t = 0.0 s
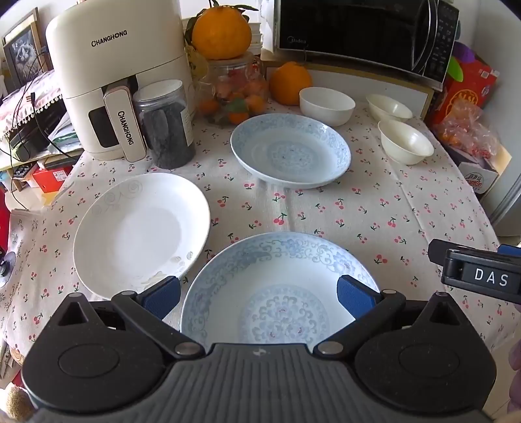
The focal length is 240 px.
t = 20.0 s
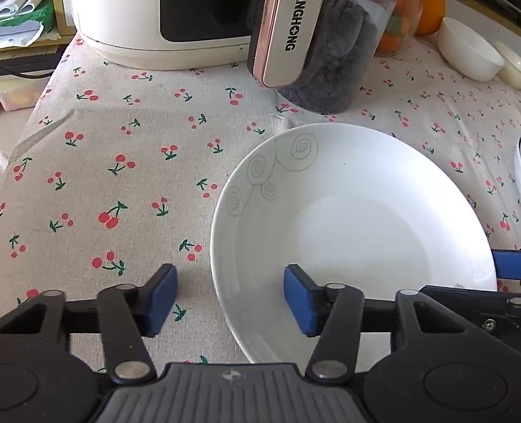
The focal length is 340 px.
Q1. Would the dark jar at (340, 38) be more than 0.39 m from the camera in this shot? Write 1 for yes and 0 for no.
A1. 0

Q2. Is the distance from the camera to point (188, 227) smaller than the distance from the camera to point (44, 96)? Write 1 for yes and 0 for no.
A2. 1

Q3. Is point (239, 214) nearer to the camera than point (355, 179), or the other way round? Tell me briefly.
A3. I'd say point (239, 214).

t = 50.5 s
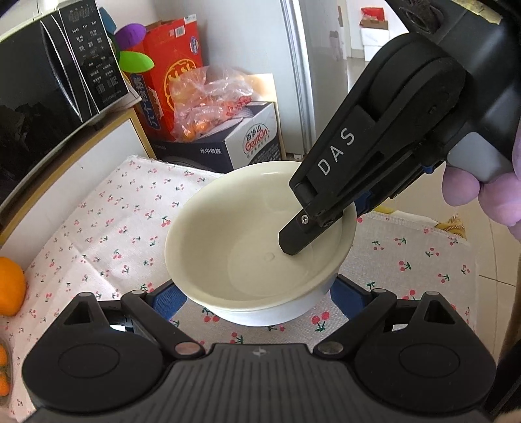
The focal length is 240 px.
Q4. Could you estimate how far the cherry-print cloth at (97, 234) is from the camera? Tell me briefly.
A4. I'd say 0.295 m.

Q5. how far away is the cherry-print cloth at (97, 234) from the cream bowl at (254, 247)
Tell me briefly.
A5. Looks like 0.262 m.

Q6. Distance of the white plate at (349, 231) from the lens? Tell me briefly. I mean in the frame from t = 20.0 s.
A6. Somewhere near 0.195 m.

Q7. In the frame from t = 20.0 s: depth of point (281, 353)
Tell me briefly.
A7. I'd say 0.137 m.

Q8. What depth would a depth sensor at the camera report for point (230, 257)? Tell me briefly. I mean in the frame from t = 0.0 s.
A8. That's 0.227 m.

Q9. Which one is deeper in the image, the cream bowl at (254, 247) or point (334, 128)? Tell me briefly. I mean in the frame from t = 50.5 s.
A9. The more distant is the cream bowl at (254, 247).

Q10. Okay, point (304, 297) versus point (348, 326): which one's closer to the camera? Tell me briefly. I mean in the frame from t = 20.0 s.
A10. Looks like point (348, 326).

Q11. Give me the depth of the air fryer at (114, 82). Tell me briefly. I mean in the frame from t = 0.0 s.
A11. Maybe 0.258 m.

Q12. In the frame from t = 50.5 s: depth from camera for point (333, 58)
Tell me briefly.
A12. It's roughly 0.702 m from the lens.

